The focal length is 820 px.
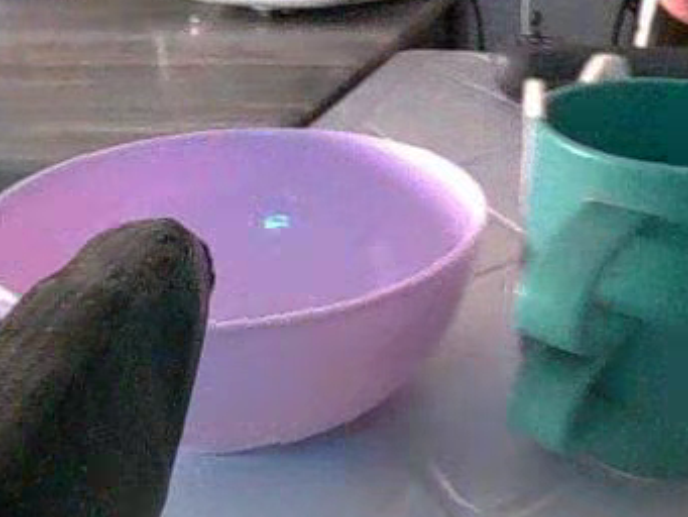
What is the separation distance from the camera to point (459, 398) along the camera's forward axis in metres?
0.24

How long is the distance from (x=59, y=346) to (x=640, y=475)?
7.04 inches

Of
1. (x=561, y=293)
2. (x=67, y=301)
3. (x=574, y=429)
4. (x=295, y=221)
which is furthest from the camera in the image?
(x=295, y=221)

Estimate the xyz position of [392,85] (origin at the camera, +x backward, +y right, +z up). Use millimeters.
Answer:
(-591, 35, 126)

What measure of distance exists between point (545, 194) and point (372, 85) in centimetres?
41.1

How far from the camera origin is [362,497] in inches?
8.32

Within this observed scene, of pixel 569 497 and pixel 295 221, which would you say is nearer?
pixel 569 497

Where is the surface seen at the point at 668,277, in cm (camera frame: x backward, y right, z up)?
(-17.7, 7.3, -0.4)

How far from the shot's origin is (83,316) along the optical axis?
75mm

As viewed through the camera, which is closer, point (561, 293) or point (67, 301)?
point (67, 301)

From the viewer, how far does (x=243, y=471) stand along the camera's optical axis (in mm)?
223

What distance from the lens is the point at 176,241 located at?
95 millimetres

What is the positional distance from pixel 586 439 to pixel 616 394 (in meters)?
0.02

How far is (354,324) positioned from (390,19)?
2.088 feet

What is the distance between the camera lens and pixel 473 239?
210mm

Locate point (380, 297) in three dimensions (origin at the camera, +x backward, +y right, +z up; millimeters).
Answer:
(-184, 8, -9)

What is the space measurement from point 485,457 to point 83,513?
0.17m

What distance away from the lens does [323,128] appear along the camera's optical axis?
51.1cm

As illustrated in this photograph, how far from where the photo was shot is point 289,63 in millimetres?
638

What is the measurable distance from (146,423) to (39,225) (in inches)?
7.21

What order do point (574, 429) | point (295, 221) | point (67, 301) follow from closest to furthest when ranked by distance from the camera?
1. point (67, 301)
2. point (574, 429)
3. point (295, 221)

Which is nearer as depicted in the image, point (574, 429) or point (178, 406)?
point (178, 406)

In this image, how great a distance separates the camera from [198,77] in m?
0.61
